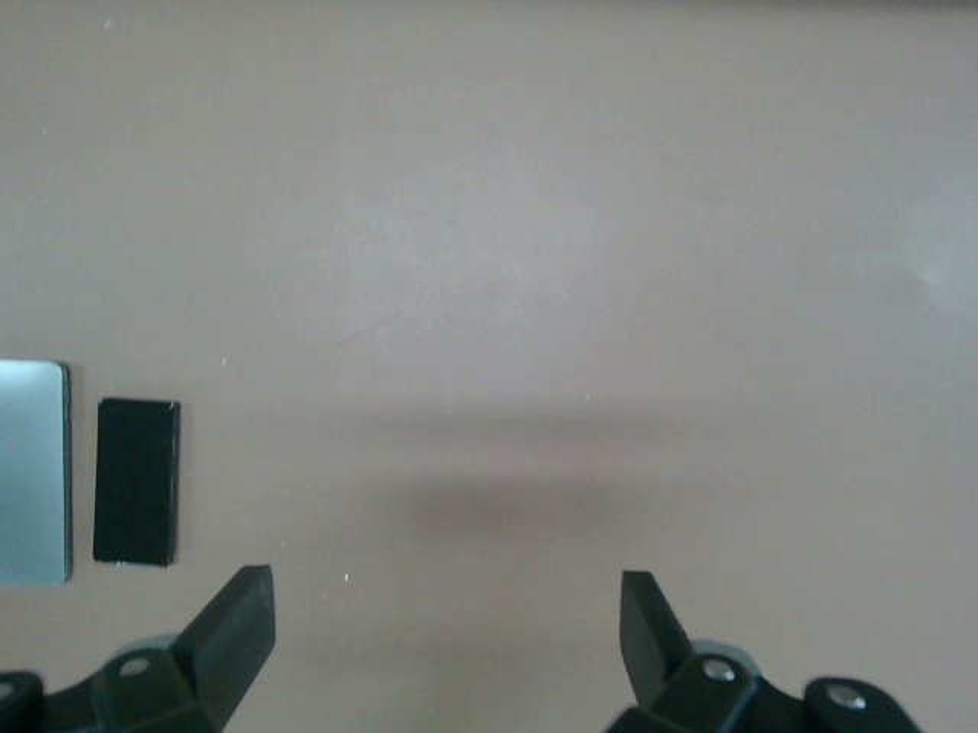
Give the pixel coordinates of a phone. (138,481)
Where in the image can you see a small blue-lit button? small blue-lit button not found
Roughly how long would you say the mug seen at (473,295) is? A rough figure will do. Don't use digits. no mug in this image
